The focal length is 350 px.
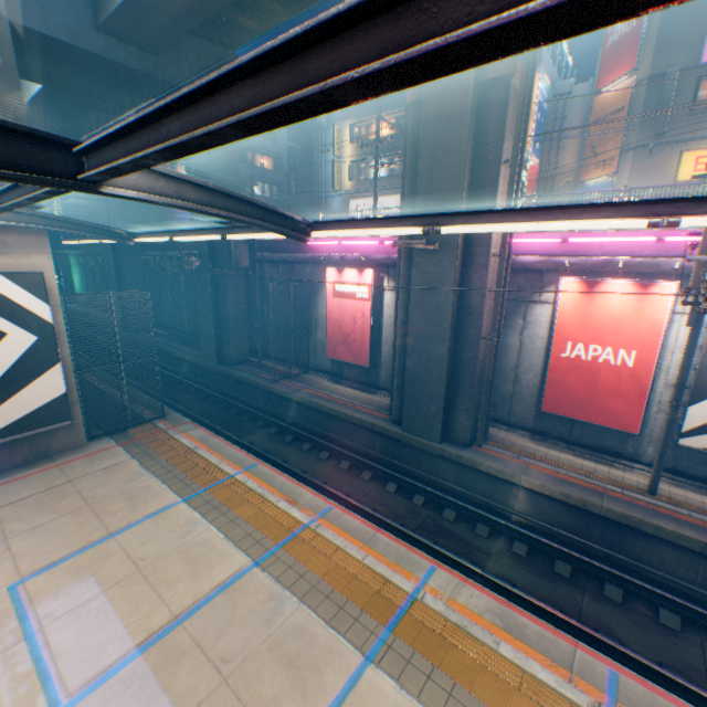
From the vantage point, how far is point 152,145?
2.61 m

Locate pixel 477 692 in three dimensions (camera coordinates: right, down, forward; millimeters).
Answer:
(1817, 4950, 5168)

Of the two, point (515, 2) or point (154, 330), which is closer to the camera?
point (515, 2)

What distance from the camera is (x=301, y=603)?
6.43 metres

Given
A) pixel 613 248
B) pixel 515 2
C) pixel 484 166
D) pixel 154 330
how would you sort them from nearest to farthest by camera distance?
pixel 515 2 < pixel 484 166 < pixel 613 248 < pixel 154 330

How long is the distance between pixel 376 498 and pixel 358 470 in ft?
5.45

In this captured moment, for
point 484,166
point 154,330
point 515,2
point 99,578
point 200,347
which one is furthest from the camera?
point 200,347

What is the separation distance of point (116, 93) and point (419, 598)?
809 inches

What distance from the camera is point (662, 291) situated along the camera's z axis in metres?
9.38

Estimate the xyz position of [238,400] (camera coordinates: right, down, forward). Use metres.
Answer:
(-6.19, 2.52, 18.97)

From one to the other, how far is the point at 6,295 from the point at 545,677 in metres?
13.7

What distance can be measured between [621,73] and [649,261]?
50.6ft

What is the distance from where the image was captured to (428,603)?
649 centimetres

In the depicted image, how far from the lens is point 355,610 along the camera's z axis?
20.8 ft

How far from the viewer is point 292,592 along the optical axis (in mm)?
6641

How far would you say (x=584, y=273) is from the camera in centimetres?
1090

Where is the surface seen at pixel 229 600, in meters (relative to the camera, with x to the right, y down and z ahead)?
(-2.26, 4.49, 6.43)

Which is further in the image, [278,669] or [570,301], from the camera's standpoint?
[570,301]

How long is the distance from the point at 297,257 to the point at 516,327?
439 inches

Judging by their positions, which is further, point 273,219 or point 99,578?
point 99,578

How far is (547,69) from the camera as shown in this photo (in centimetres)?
2284

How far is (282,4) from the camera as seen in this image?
542 inches

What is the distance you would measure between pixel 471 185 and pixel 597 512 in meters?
9.69
